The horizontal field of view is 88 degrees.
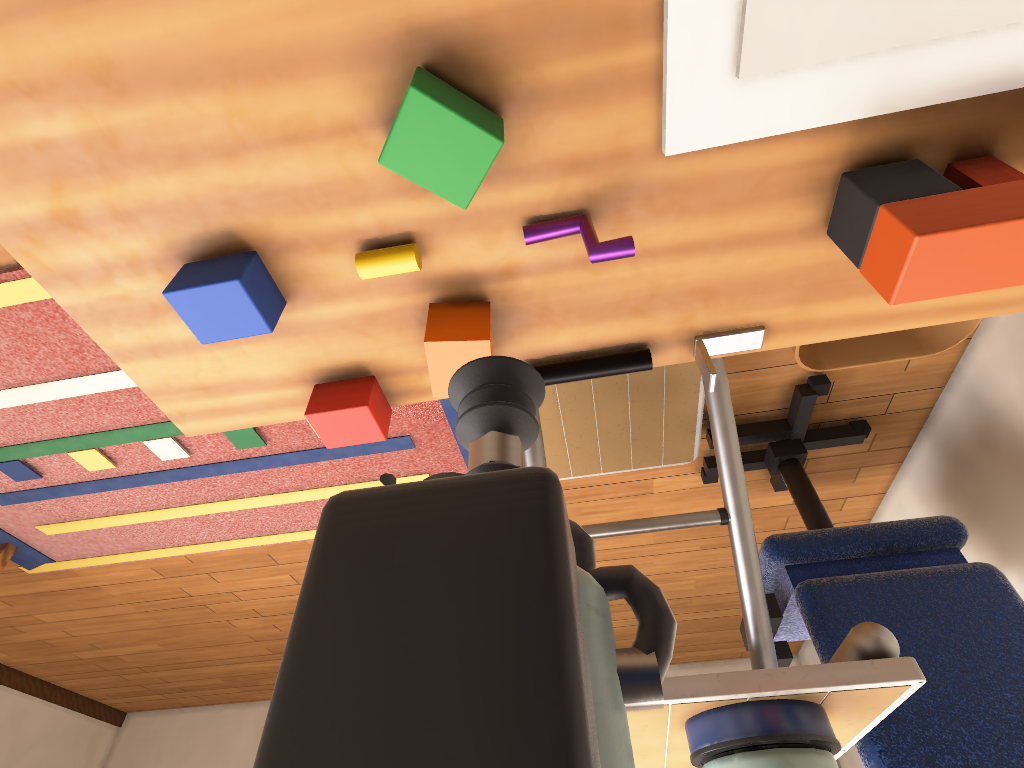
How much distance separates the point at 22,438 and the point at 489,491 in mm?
2238

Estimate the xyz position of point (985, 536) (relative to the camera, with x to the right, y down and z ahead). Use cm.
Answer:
(141.9, 45.7, 158.2)

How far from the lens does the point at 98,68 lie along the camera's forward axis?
1.021ft

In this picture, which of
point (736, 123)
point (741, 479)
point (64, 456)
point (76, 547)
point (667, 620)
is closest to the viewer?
point (667, 620)

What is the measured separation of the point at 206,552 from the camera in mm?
2201

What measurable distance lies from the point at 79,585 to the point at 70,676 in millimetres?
1433

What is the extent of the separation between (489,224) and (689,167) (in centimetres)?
14.4

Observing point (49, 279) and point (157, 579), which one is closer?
point (49, 279)

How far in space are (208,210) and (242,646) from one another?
3366 mm

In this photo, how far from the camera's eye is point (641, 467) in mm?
1676

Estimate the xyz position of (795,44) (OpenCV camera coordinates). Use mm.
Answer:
(160, -191, 297)

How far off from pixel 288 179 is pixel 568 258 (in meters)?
0.207

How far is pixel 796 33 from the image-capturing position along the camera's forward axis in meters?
0.293

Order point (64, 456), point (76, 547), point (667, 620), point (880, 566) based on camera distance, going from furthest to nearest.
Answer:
point (76, 547) → point (64, 456) → point (880, 566) → point (667, 620)

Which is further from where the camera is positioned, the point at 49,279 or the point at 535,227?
the point at 49,279

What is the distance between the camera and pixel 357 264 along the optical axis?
1.274ft

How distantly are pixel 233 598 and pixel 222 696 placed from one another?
1.658 m

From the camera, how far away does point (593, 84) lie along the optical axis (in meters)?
0.324

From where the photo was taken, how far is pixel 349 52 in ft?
1.013

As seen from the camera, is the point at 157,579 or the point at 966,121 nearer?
the point at 966,121

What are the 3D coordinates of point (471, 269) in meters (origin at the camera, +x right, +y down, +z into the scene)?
(-0.032, -0.090, 0.413)

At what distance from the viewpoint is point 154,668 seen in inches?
126.89

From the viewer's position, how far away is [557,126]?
341mm
